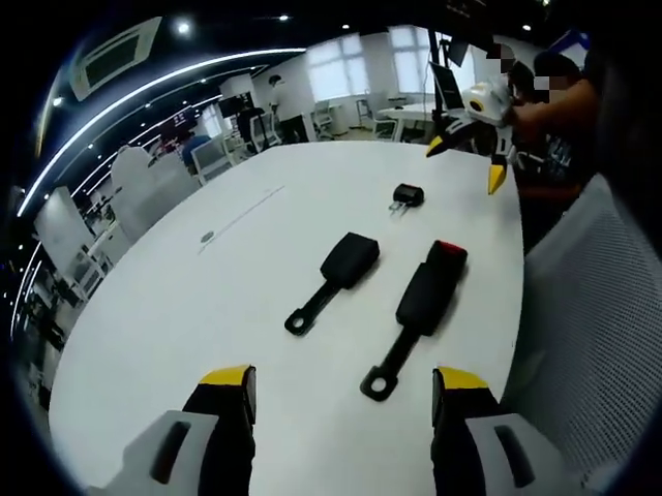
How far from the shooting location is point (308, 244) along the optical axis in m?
0.344

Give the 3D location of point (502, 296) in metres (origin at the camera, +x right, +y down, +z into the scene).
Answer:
(0.198, 0.041, 0.216)

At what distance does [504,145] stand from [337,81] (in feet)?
14.509

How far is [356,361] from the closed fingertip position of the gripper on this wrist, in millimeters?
97

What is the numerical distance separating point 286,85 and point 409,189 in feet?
12.628

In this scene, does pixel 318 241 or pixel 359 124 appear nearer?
pixel 318 241

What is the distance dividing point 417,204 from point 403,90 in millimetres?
4189

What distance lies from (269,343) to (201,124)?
466.5 centimetres

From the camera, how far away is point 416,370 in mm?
184

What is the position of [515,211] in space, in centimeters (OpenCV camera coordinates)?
(34.1, -10.1, 32.2)

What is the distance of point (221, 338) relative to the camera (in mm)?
243

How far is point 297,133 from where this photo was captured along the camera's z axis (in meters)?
2.988

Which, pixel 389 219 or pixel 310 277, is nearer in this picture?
pixel 310 277

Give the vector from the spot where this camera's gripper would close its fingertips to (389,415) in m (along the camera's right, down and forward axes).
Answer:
(0.039, 0.079, 0.043)

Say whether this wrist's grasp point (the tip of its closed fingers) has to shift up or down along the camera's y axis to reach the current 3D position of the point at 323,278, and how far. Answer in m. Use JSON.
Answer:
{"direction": "up", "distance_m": 0.038}

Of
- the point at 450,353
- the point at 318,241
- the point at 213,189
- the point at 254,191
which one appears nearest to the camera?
the point at 450,353

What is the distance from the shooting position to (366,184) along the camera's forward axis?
46.5cm

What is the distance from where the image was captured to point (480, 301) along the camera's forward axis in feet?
0.720

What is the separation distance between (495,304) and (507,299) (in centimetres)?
2.0

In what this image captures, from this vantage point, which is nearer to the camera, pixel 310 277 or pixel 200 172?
pixel 310 277

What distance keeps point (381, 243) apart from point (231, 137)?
2.997m

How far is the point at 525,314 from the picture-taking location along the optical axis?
0.684 ft

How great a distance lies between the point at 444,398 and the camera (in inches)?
2.88

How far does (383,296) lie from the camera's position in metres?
0.253

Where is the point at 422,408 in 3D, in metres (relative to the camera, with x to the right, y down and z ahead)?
(0.073, 0.131, 0.156)

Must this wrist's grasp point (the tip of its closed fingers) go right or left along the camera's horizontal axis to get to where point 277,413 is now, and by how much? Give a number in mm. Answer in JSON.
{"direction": "left", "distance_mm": 67}

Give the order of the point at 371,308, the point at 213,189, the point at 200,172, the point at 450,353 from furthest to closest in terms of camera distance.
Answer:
the point at 200,172 → the point at 213,189 → the point at 371,308 → the point at 450,353
